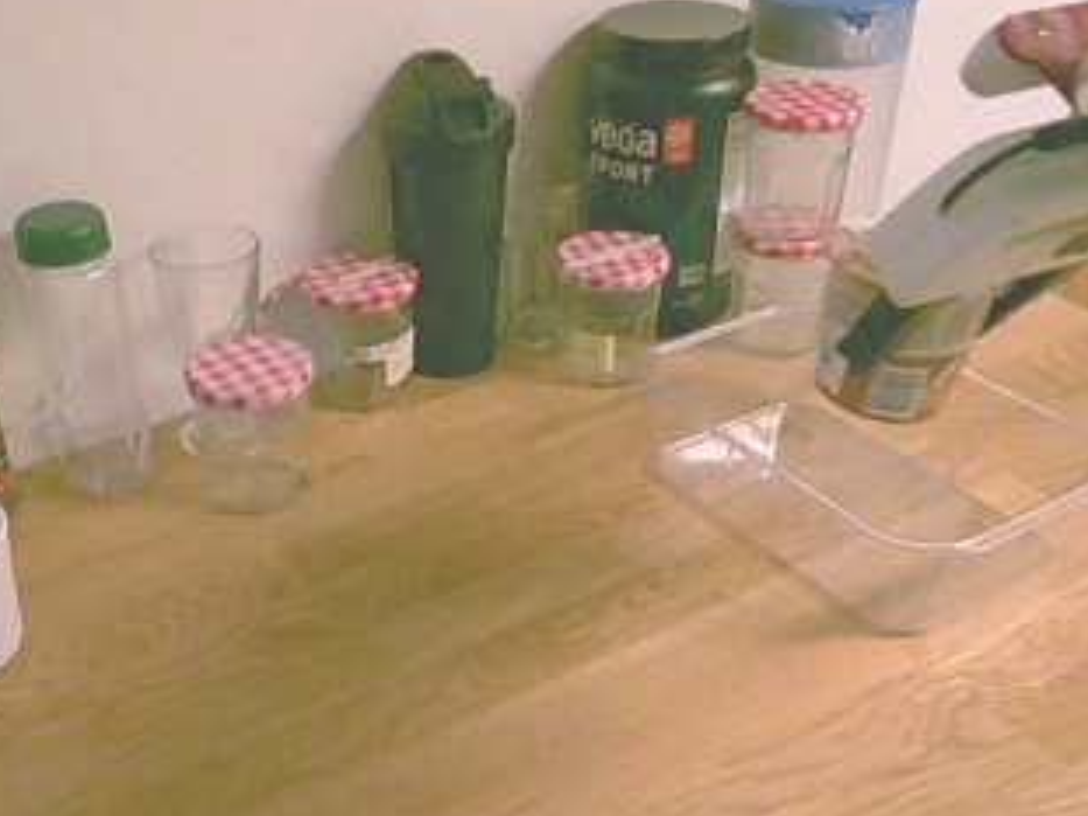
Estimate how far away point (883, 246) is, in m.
0.574
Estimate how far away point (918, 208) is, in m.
0.555
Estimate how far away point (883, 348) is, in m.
0.668
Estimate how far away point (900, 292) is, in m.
0.573
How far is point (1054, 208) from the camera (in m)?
0.536
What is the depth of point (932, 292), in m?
0.575
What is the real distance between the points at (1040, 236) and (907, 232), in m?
0.056
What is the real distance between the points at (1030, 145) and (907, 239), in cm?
6.1
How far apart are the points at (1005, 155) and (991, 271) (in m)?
0.077
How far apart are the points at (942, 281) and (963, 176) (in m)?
0.053
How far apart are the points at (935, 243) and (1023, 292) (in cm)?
15.1
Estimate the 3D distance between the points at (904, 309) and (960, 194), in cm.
11.8
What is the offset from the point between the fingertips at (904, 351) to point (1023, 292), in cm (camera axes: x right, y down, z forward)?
4.3, -2.3, -3.9
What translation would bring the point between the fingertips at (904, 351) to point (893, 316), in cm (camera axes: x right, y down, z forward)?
-2.7, -0.8, -5.8
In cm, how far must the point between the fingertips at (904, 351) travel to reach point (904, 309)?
7.2
